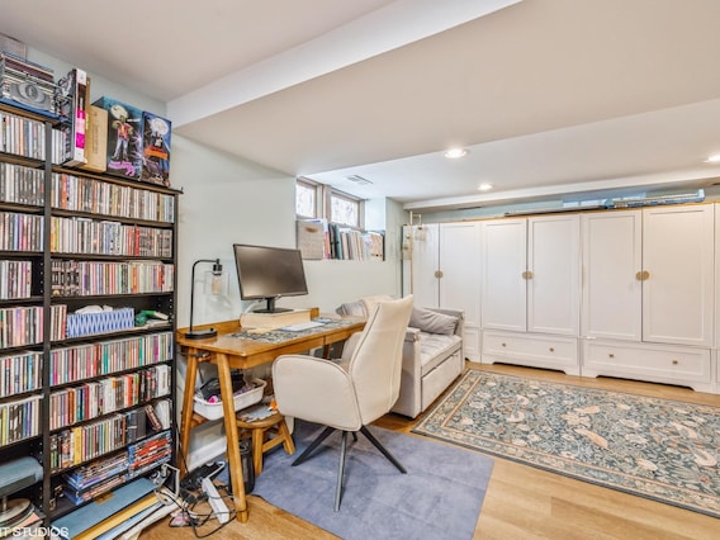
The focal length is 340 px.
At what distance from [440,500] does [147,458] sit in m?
1.46

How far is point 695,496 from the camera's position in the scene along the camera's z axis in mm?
1686

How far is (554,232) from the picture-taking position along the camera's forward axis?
3780mm

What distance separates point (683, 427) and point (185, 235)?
364cm

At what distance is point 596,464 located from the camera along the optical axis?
78.0 inches

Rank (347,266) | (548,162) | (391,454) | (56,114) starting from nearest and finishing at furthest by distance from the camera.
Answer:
1. (56,114)
2. (391,454)
3. (548,162)
4. (347,266)

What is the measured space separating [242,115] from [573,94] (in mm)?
1559

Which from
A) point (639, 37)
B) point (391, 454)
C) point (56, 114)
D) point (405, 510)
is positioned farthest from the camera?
point (391, 454)

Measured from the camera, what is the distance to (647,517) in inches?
61.6

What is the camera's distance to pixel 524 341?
13.0 feet

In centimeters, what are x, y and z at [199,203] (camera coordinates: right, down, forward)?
(-97, -40, 212)

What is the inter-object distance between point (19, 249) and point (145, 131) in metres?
0.74

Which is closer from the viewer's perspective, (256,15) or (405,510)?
(256,15)

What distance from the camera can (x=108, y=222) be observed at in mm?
1613

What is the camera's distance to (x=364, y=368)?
1682 millimetres

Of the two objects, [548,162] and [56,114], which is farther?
[548,162]

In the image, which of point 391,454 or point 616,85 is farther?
point 391,454

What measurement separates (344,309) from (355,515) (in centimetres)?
171

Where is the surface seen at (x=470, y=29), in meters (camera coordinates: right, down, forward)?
(0.36, -0.78, 1.09)

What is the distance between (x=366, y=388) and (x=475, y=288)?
293cm

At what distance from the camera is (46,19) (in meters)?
1.33

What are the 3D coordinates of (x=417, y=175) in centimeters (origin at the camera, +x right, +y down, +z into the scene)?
(58, -94, 338)

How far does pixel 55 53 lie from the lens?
155 centimetres
